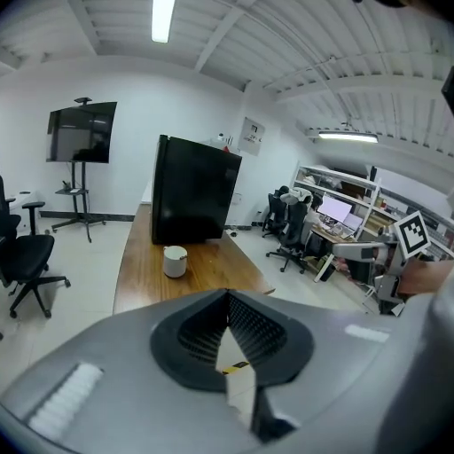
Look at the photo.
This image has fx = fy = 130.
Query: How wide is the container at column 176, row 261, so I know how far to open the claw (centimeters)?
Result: 8.0cm
